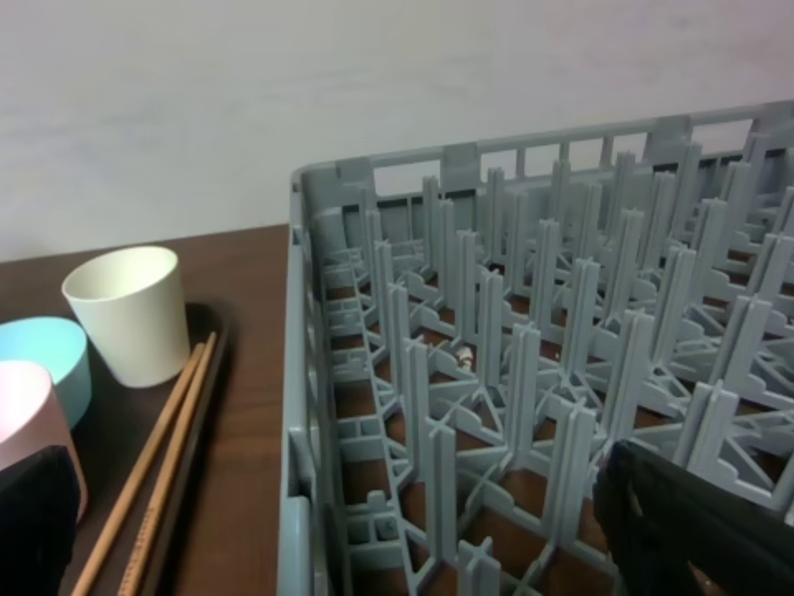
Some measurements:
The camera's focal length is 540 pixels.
In this image, the light-blue bowl near 45,340 sits on the gripper's left.
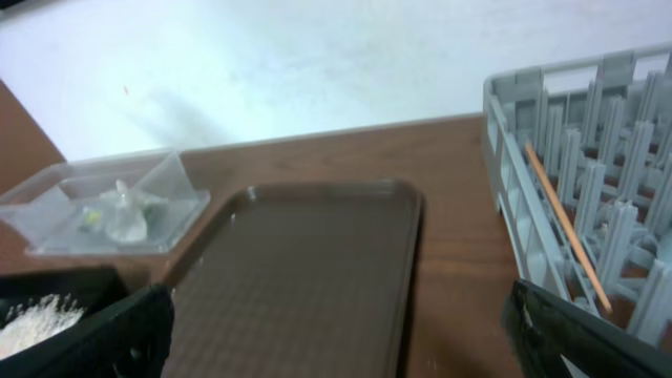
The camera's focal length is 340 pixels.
In this image, the chopstick sits on the gripper's right.
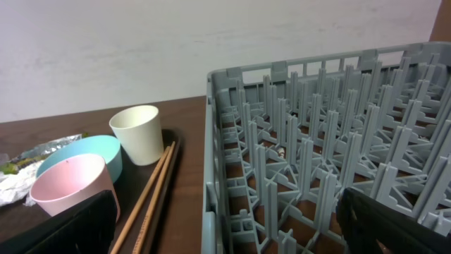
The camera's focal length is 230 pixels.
In this image, the light-blue bowl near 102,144 sits on the gripper's left.
